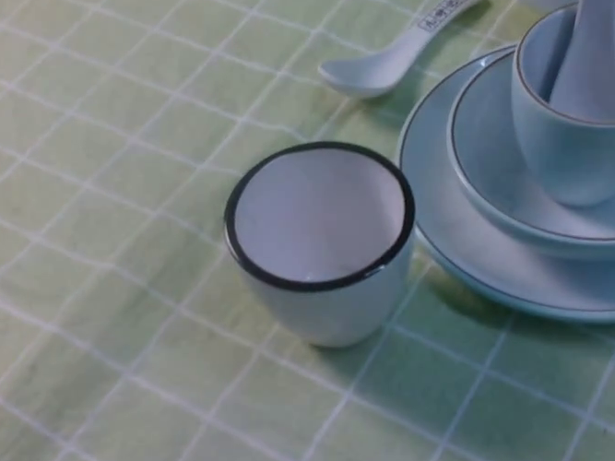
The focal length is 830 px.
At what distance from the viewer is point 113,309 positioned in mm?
416

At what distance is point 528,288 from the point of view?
372 millimetres

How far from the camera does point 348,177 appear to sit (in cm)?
35.8

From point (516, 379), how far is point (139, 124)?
0.261 m

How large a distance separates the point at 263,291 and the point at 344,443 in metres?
0.081

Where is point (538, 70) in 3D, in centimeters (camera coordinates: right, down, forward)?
(10.3, -7.1, 36.9)

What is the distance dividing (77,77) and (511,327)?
30.5 cm

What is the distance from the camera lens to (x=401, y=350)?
379mm

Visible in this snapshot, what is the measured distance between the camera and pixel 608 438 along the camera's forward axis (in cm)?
33.9

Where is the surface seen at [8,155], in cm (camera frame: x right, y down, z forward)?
(-16.6, -4.1, 49.2)

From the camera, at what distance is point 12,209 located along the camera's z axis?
466 millimetres

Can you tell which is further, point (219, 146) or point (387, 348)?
point (219, 146)

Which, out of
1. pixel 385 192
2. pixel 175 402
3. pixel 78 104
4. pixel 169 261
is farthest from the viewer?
pixel 78 104

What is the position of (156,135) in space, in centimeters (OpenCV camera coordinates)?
(-8.4, -5.3, 48.5)

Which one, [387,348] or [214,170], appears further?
[214,170]

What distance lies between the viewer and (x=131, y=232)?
44.3 centimetres

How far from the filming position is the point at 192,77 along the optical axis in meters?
0.510

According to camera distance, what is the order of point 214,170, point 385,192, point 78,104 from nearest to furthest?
point 385,192
point 214,170
point 78,104

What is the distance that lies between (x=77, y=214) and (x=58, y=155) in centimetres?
4.7

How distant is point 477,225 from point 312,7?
0.201 metres

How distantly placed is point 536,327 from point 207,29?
0.934ft

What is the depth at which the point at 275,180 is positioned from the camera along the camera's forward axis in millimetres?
360

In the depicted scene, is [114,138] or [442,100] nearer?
[442,100]
